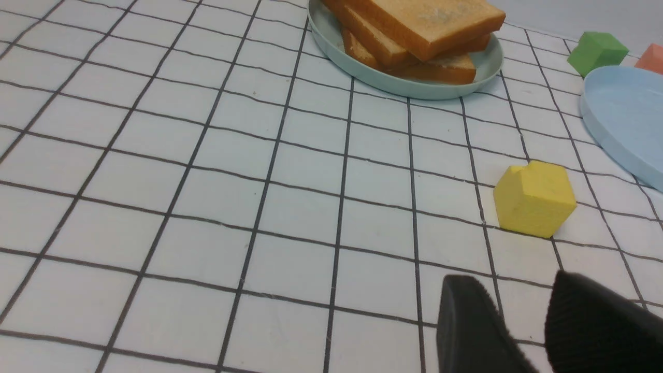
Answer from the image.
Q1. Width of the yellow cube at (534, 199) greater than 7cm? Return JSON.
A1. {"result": false}

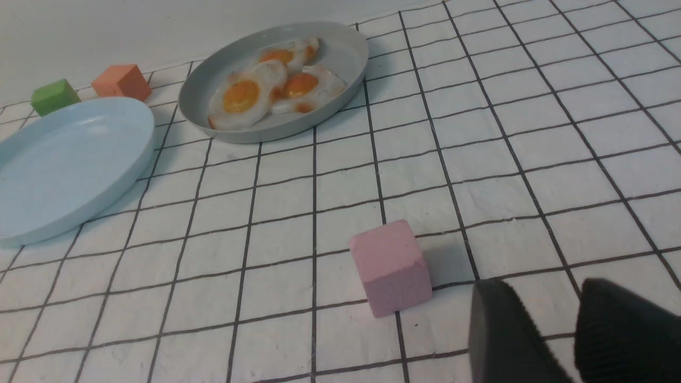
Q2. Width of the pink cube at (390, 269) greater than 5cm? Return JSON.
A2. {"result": false}

